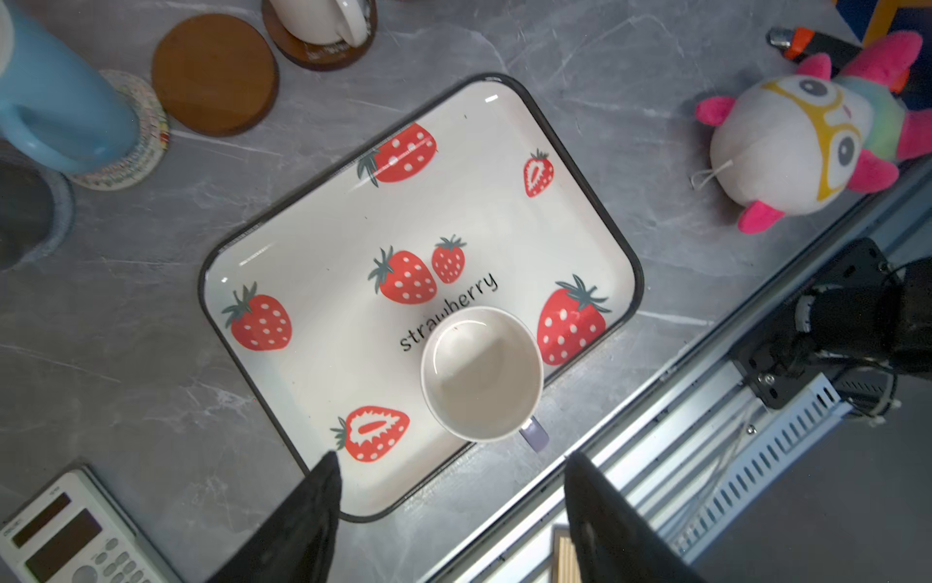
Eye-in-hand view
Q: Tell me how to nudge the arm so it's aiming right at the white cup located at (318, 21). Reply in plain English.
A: 11 centimeters left and 15 centimeters up should do it.
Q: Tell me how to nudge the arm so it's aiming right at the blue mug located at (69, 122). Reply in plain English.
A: 28 centimeters left and 8 centimeters up should do it.
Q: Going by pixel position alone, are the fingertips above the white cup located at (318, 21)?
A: No.
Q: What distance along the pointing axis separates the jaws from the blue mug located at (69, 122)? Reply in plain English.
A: The blue mug located at (69, 122) is 21 centimeters ahead.
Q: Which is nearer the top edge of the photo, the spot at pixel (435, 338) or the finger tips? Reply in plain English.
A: The spot at pixel (435, 338) is closer to the top edge than the finger tips.
